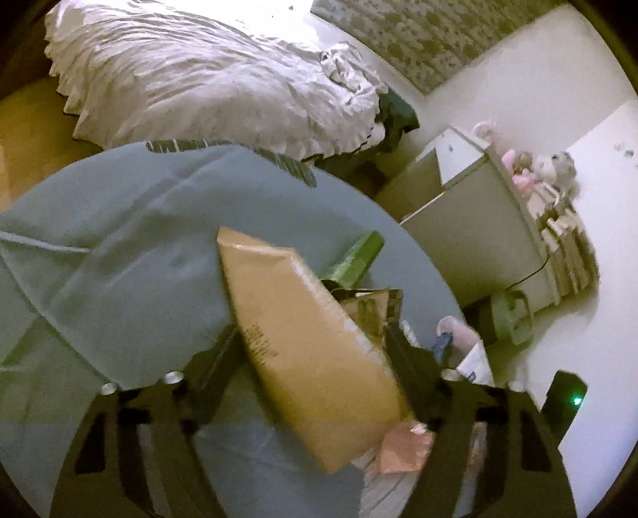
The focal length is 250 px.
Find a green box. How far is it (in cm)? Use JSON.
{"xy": [354, 255], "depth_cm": 17.7}
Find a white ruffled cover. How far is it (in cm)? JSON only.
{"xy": [207, 75], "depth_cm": 29.9}
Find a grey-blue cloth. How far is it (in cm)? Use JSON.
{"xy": [119, 247], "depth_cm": 9.4}
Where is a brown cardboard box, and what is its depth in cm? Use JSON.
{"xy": [307, 351], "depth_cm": 10.3}
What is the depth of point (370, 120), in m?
0.84
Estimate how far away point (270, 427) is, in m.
0.11
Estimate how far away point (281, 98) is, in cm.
36.8
